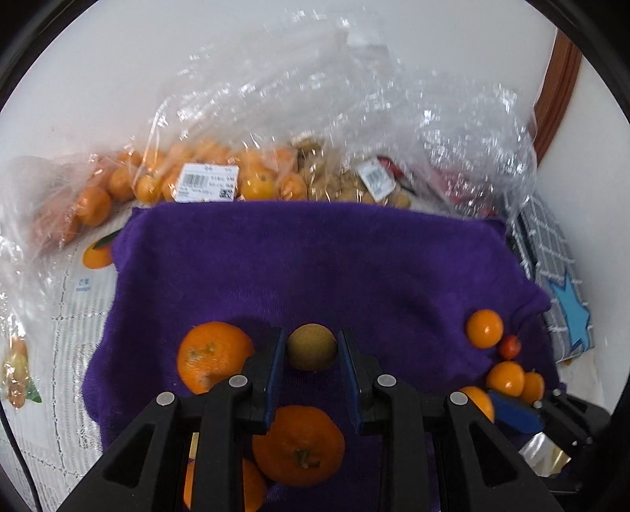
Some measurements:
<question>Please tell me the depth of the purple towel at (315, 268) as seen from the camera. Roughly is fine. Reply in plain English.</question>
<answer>The purple towel at (315, 268) sits 18 centimeters from the camera.</answer>
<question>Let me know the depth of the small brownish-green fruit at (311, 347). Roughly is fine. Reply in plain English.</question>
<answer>The small brownish-green fruit at (311, 347) appears at a camera distance of 11 centimeters.</answer>
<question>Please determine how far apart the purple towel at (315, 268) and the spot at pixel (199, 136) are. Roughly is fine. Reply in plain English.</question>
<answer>The segment joining the purple towel at (315, 268) and the spot at pixel (199, 136) has a length of 17 centimeters.</answer>
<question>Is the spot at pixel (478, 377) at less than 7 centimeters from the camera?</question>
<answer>No.</answer>
